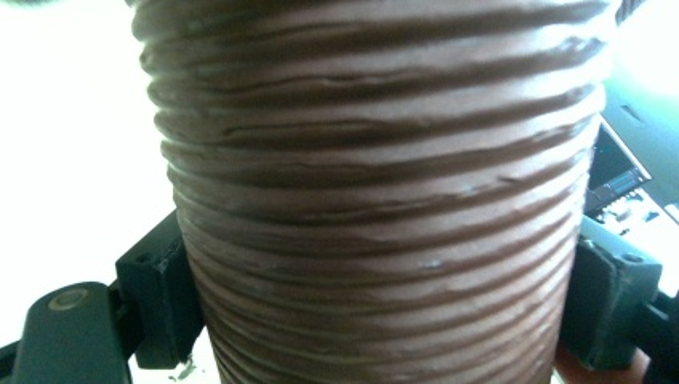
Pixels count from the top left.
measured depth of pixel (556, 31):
1.7 in
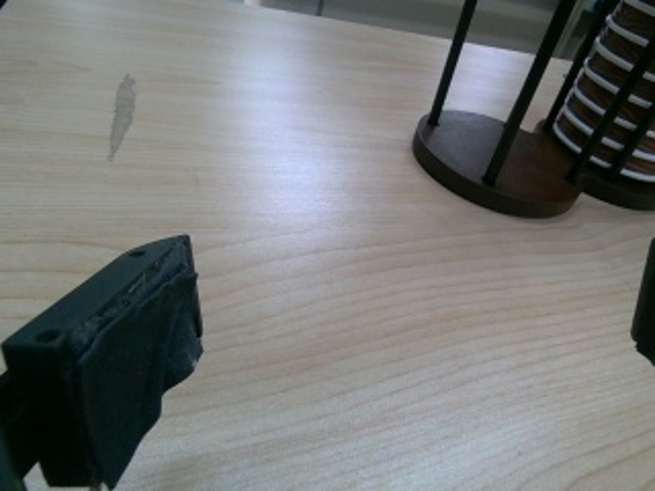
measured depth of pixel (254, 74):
12.1 in
